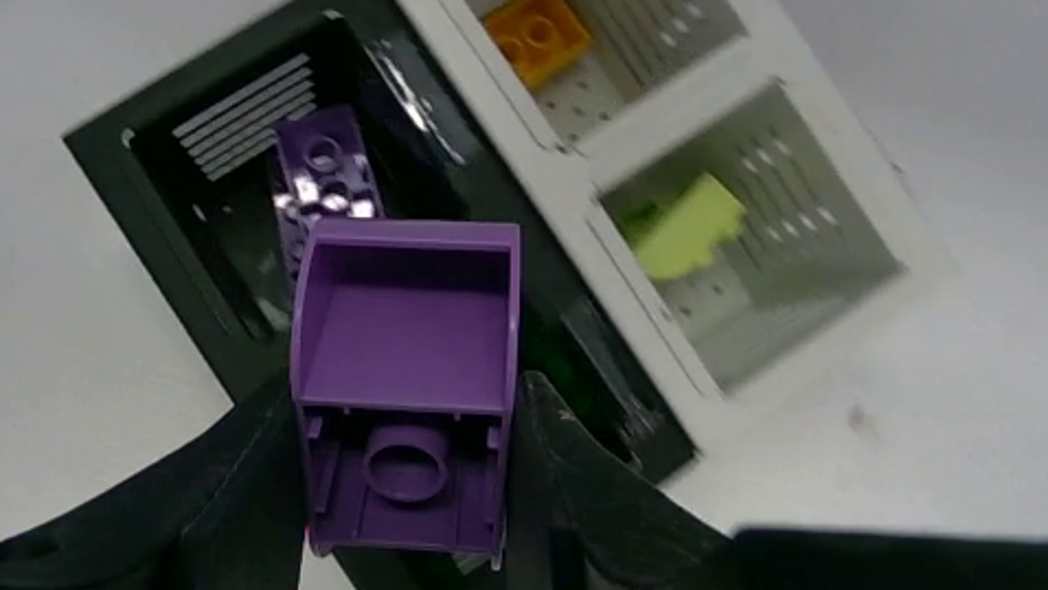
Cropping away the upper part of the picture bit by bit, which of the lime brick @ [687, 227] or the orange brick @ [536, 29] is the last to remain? the lime brick
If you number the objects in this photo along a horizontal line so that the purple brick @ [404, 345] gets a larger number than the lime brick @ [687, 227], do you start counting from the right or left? right
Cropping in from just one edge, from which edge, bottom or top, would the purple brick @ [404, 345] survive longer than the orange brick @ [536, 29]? top
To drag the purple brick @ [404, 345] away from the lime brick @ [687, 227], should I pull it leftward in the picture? yes
